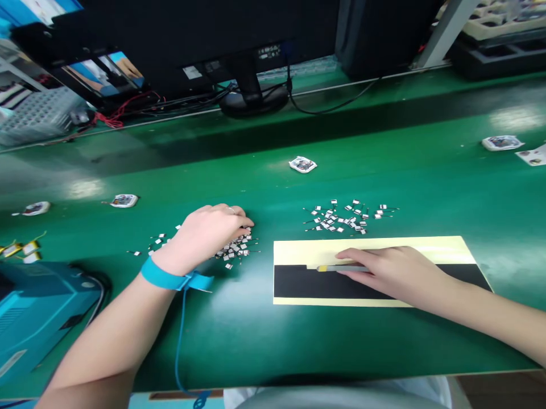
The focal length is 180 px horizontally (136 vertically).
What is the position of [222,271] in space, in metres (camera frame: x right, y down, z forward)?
(-0.077, 0.134, 0.268)

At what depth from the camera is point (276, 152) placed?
40.0 cm

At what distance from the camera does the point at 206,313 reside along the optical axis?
0.243 m

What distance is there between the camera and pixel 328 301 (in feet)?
0.720

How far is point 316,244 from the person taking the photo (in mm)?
261

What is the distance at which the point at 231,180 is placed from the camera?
37.5 centimetres

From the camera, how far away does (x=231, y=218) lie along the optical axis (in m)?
0.221

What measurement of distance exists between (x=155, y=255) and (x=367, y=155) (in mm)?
399

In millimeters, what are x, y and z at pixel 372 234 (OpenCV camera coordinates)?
(149, 60, 255)

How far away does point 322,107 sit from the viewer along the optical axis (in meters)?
0.441

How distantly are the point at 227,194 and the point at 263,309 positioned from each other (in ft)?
0.844

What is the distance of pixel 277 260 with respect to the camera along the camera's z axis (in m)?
0.261

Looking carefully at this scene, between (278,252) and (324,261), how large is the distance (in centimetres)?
7.0

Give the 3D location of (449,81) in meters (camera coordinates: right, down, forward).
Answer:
(0.412, -0.379, 0.403)

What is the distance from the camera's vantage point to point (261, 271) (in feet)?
0.843
